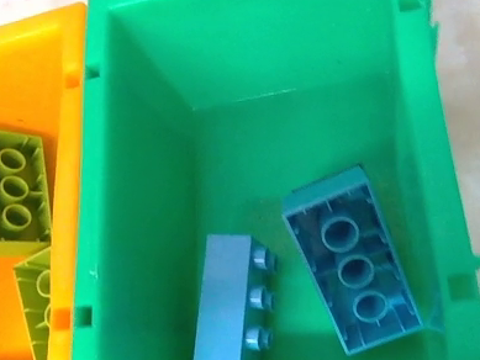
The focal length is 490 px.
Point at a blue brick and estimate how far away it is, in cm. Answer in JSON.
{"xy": [332, 216], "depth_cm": 16.7}
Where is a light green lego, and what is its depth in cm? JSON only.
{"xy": [11, 200], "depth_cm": 24.0}
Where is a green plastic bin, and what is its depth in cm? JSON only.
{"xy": [249, 77], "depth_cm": 22.5}
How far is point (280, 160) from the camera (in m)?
0.23
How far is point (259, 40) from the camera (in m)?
0.20
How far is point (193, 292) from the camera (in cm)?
21.9
